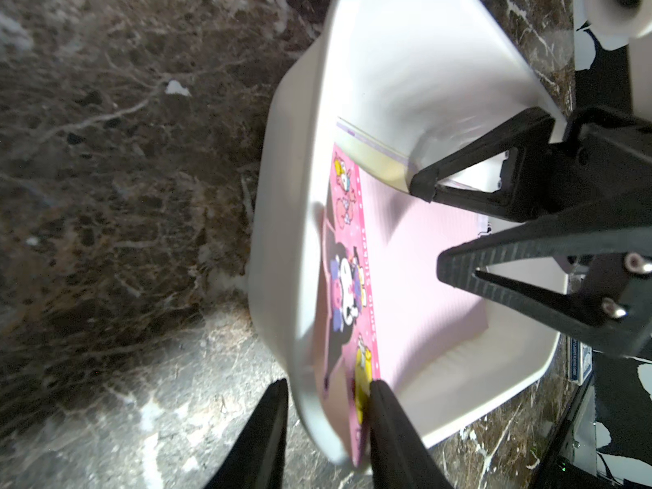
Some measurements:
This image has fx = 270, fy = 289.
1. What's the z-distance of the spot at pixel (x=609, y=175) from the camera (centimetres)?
11.8 centimetres.
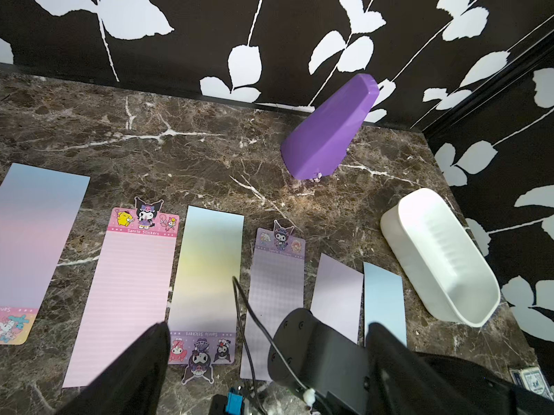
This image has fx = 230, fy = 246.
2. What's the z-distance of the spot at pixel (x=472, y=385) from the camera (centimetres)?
15.3 centimetres.
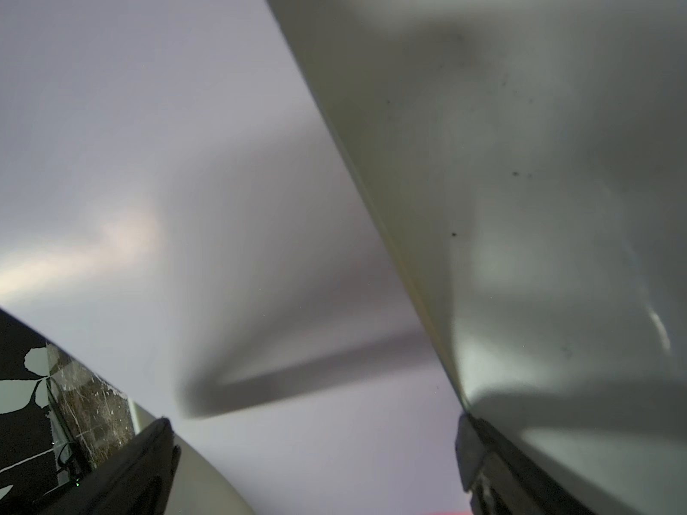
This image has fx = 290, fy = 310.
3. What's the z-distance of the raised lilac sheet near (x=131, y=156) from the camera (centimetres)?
6.1 centimetres.
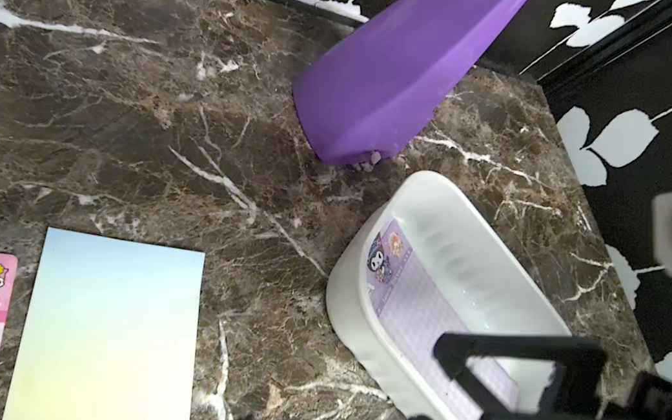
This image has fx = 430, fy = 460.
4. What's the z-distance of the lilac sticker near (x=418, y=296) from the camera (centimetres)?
40.4 centimetres.
